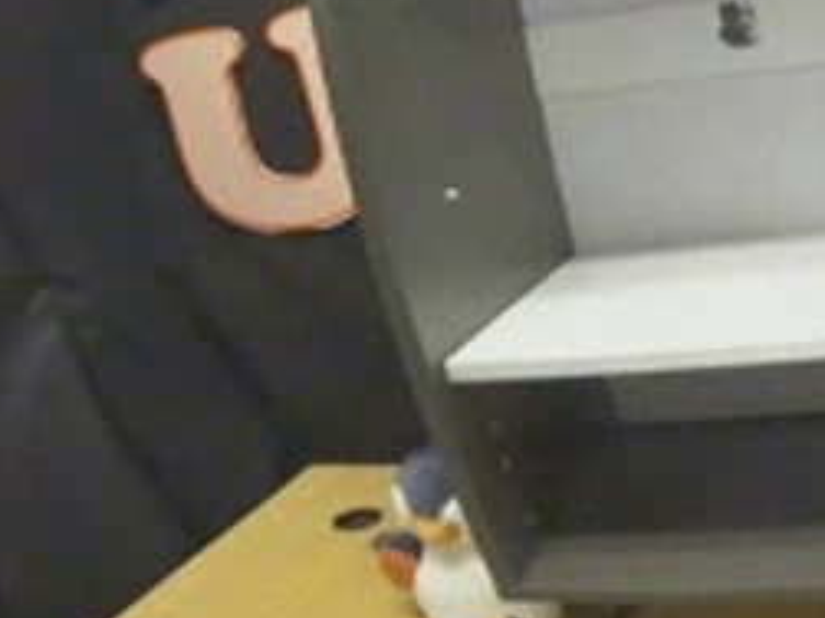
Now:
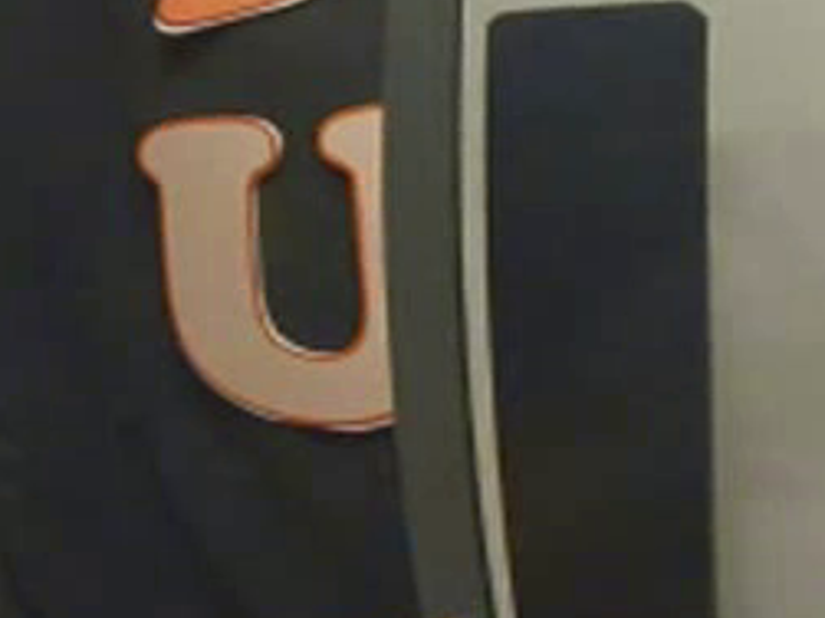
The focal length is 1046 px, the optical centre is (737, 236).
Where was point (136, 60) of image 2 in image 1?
[121, 2]
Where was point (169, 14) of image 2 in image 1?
out of view
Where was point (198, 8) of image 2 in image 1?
out of view
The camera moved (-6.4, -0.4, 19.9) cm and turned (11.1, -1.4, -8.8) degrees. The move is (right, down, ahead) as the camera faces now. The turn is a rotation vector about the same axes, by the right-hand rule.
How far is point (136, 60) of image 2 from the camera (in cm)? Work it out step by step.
Match in image 1: (121, 2)
Lens distortion: too large to triangulate
Depth by eye: about 75.3 cm
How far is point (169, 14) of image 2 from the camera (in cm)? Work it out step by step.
Match in image 1: out of view, so can't triangulate
Depth by eye: about 75.2 cm
